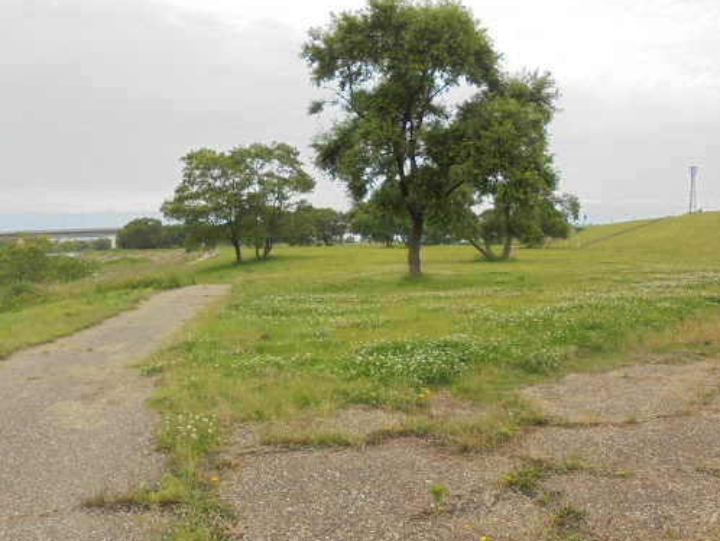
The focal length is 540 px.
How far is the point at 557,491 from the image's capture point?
5.68 m

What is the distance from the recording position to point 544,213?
61.4m

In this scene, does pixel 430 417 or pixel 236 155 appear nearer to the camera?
pixel 430 417

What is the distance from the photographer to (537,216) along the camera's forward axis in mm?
60455

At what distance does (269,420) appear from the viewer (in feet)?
27.2

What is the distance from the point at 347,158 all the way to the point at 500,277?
1366cm

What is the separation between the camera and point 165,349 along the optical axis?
48.1ft

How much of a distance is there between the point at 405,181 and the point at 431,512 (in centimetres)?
2823

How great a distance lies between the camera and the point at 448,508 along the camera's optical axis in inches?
214

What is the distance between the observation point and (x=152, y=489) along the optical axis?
6.06 metres

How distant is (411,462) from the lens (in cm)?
658

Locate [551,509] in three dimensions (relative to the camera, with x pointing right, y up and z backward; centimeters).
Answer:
(190, -238, -529)

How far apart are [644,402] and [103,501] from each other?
7838 millimetres

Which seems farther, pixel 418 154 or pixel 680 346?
pixel 418 154

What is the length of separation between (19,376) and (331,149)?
24.1 meters

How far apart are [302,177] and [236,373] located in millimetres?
55118

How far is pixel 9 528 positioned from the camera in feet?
17.2

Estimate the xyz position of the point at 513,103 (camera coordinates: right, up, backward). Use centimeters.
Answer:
(842, 911, -3010)

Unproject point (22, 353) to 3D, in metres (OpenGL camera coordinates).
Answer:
(-9.37, -2.31, -14.91)

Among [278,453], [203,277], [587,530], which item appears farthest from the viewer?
[203,277]

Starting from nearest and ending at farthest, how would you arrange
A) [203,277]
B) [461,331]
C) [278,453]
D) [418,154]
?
1. [278,453]
2. [461,331]
3. [418,154]
4. [203,277]

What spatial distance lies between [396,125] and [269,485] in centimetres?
2774
